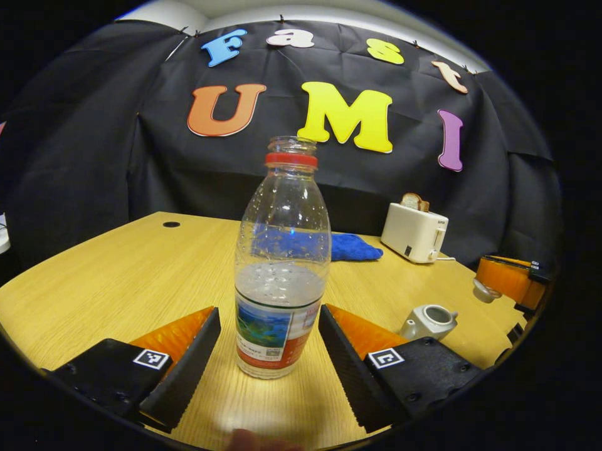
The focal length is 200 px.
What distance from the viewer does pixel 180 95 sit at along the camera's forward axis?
50.3cm

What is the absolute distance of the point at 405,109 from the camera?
0.56 m

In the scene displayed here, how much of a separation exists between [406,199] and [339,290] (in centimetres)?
44.6

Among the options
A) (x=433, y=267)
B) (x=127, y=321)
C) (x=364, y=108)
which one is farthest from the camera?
(x=364, y=108)

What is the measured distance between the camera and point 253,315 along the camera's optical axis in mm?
102

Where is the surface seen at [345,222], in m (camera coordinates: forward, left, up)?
(0.684, -0.158, 0.014)

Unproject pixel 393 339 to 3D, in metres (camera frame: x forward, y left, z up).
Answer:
(0.088, -0.057, -0.073)

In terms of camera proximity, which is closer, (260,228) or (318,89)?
(260,228)

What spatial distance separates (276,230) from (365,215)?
2.066 ft

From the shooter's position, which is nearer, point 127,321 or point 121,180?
point 127,321

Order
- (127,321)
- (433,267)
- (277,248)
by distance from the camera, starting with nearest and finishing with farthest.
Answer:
(277,248) → (127,321) → (433,267)

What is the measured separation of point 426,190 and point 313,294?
75.8cm

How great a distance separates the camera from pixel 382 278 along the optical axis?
1.194ft

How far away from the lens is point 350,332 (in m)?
0.10

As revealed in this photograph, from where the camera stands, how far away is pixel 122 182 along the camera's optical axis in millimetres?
500

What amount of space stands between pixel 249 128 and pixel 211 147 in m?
0.15

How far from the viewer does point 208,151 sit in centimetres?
57.4

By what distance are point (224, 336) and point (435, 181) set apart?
0.85 meters

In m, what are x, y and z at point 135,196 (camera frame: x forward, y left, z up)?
(0.562, 0.635, 0.132)

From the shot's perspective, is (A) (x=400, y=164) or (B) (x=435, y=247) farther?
(A) (x=400, y=164)

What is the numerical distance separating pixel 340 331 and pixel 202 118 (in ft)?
2.50

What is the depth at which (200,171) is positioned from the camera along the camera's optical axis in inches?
23.19

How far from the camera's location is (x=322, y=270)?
0.11 m
